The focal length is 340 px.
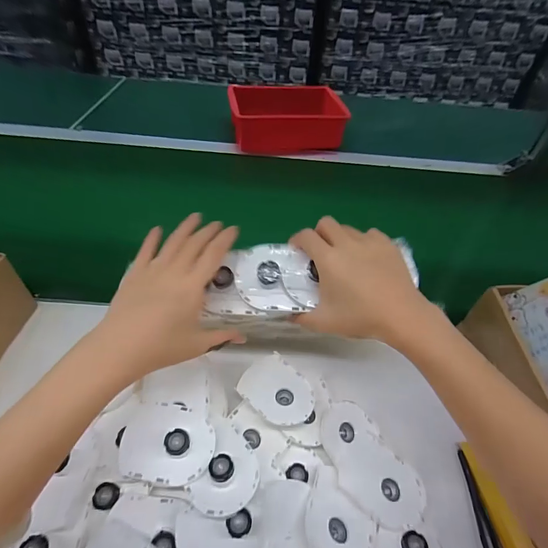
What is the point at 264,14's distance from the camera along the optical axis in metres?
1.750

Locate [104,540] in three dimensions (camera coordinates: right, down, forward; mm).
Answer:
(-128, 202, 260)

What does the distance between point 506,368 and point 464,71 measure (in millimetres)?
2215

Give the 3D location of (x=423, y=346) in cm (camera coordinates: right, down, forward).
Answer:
(10.1, 4.9, 23.0)

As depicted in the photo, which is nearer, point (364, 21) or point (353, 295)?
point (353, 295)

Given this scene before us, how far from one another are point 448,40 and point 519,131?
1.380 m

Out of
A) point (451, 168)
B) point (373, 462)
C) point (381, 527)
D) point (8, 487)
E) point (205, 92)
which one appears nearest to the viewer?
point (8, 487)

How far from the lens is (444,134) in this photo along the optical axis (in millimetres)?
994

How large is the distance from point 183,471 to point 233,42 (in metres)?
2.150

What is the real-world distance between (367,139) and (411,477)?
104.6cm

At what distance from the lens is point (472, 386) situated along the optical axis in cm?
22.4

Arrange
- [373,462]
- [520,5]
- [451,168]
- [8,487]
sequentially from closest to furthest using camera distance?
[8,487] < [373,462] < [451,168] < [520,5]

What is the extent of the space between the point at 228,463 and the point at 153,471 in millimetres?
59

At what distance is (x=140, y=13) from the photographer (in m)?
1.809

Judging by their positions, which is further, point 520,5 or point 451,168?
point 520,5

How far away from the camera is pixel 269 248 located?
0.994 ft

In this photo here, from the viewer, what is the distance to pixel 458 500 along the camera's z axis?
310 mm

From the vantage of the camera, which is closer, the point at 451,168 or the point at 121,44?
the point at 451,168

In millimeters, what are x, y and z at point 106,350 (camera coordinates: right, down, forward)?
(-112, 51, 228)

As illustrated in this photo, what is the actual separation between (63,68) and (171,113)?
1.353m

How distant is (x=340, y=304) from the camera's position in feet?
0.838

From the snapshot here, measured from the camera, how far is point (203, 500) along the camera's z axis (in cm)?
26.3

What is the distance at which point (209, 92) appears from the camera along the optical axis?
3.547 feet
